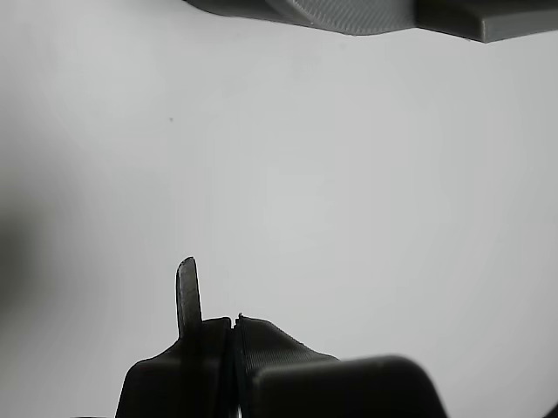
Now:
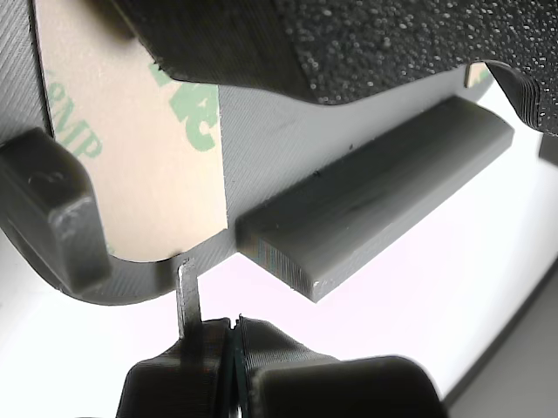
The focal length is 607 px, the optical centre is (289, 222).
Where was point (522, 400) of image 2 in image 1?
out of view
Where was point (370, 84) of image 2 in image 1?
out of view
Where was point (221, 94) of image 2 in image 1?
out of view
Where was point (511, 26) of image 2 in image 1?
out of view
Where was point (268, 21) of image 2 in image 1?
out of view
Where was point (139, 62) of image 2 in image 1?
out of view
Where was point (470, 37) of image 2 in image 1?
out of view
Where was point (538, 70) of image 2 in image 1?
out of view
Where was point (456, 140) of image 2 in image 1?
out of view
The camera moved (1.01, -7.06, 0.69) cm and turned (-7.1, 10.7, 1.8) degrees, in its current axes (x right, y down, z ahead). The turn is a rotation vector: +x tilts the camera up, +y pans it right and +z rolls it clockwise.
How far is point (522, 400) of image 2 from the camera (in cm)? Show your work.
Match in image 1: out of view, so can't triangulate
Estimated depth ~ 72.8 cm
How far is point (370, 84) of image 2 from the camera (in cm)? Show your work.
Match in image 1: out of view, so can't triangulate
Estimated depth ~ 6.8 cm
